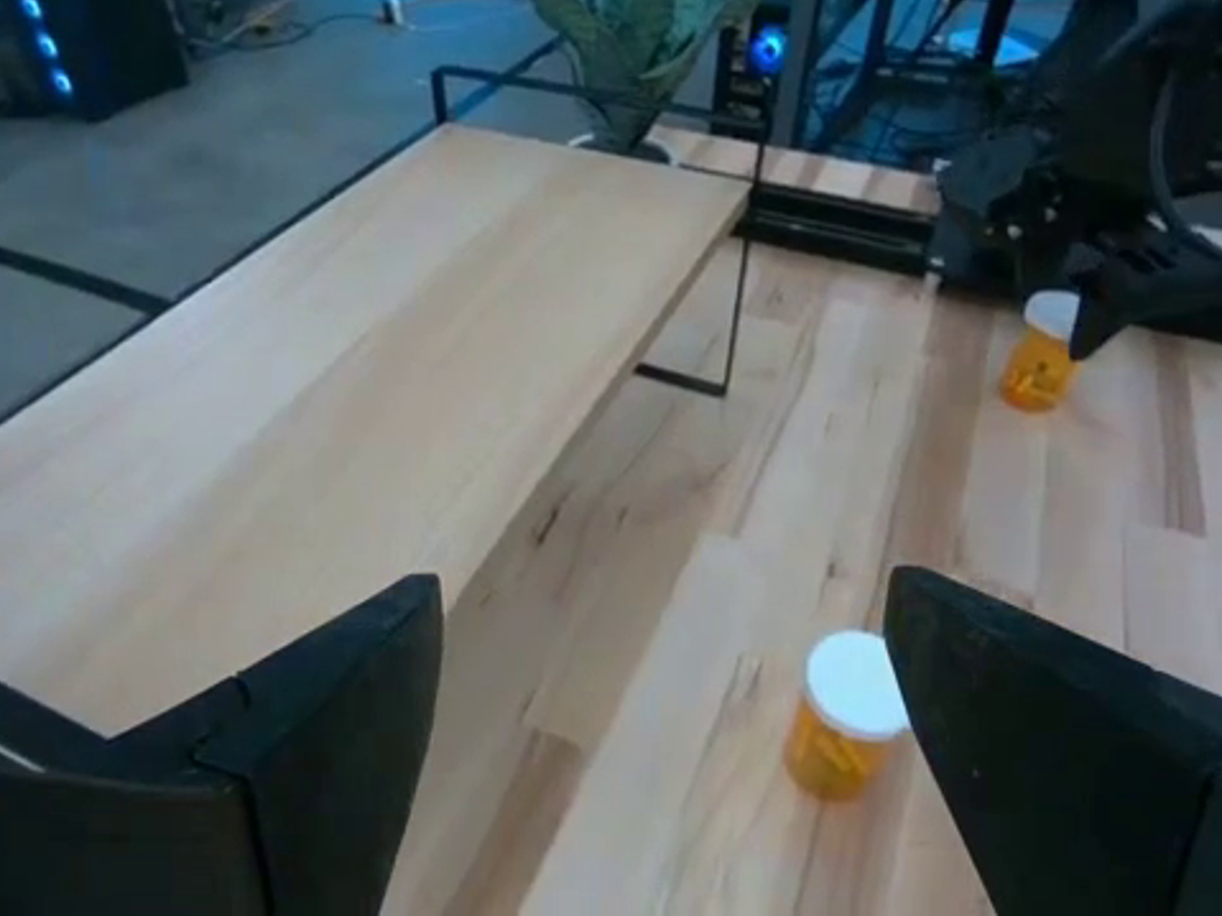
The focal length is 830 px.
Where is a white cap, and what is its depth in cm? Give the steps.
Position in the image: (853, 695)
Opposite edges: (834, 633), (866, 738)
Apparent span = sqrt((866 - 834)**2 + (738 - 633)**2) = 110 px
Real span ~ 4.3 cm
Depth = focal length * real span / apparent span = 830 * 4.3 / 110 = 32.4 cm
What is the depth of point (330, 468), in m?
0.288
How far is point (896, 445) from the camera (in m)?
0.516
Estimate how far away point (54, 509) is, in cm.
27.4
